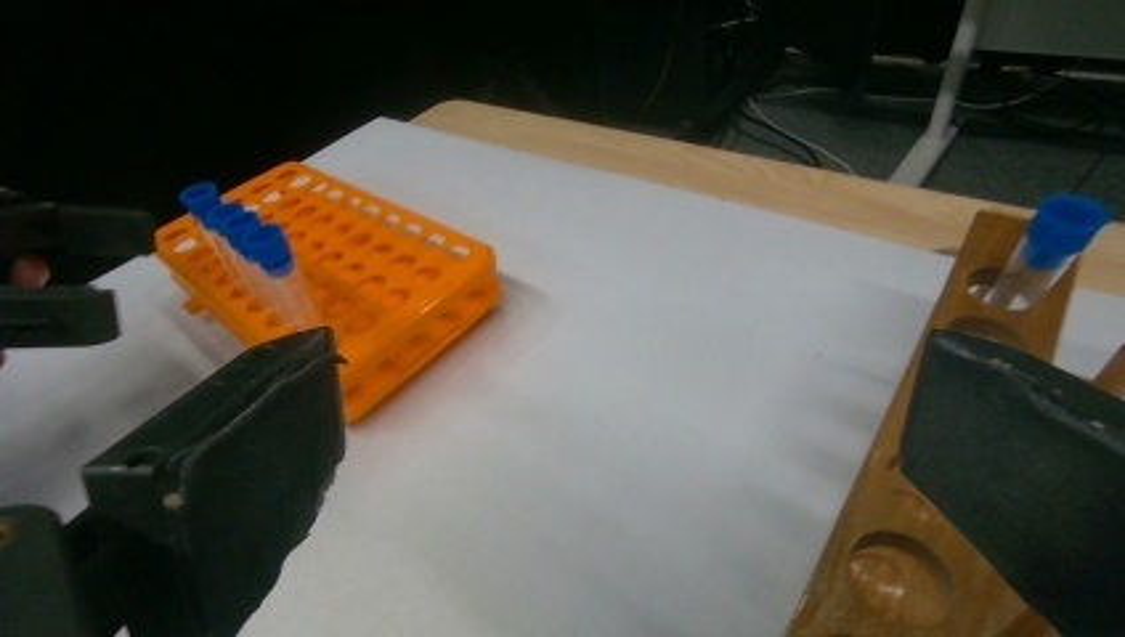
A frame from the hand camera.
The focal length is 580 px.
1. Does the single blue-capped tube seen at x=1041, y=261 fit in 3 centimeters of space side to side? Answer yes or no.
yes
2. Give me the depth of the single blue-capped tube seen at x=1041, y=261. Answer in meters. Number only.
0.176
